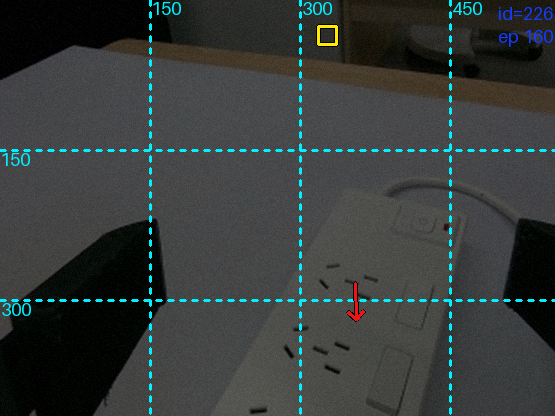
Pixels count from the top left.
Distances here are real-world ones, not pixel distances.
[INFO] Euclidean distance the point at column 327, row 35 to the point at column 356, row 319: 142.8 cm
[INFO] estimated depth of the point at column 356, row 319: 19.4 cm
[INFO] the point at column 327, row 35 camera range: 142.1 cm
